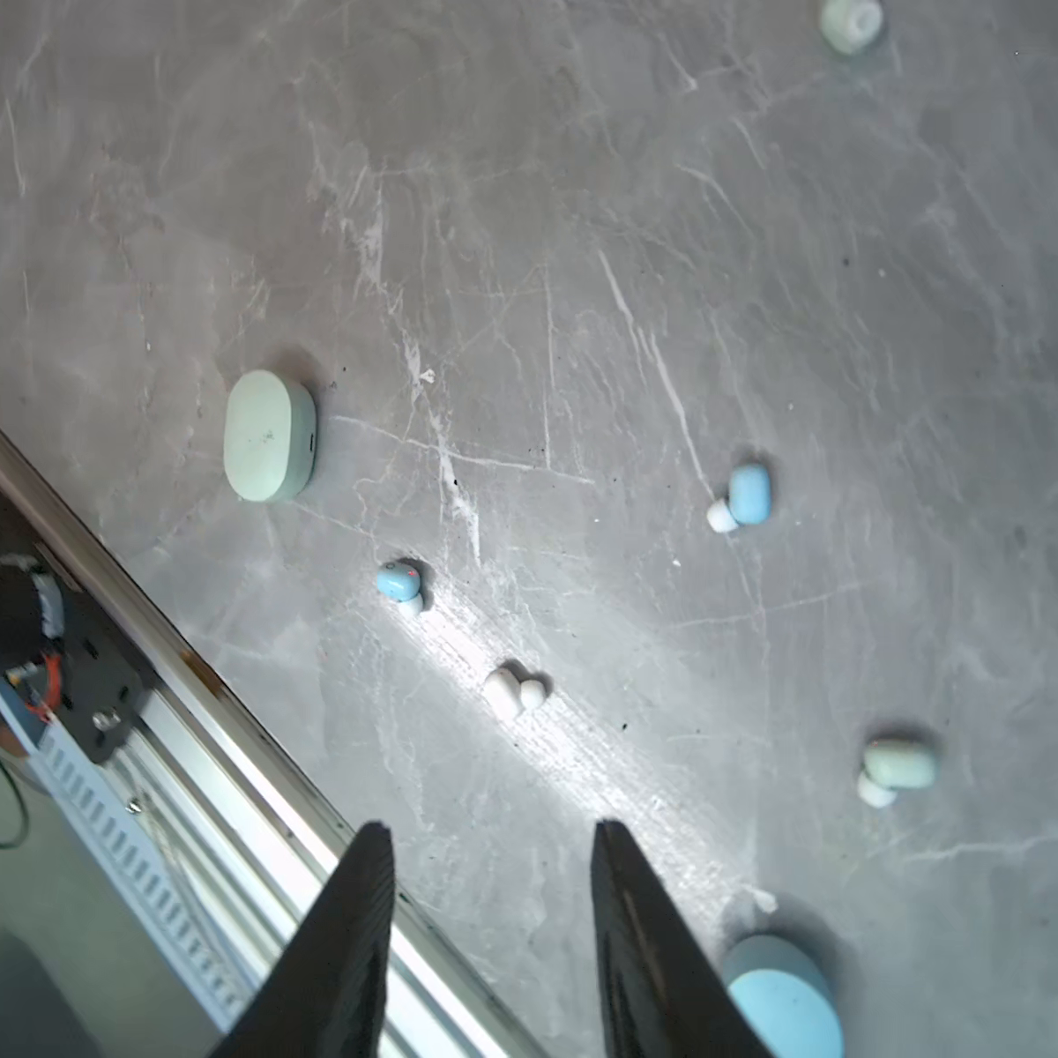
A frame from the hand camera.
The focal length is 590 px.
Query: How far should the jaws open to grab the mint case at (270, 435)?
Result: Something like 4.5 centimeters.
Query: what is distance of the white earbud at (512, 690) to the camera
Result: Somewhere near 25.8 centimeters.
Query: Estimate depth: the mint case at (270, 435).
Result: That's 28.1 centimeters.
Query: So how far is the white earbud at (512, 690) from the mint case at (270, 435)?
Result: My estimate is 15.8 centimeters.
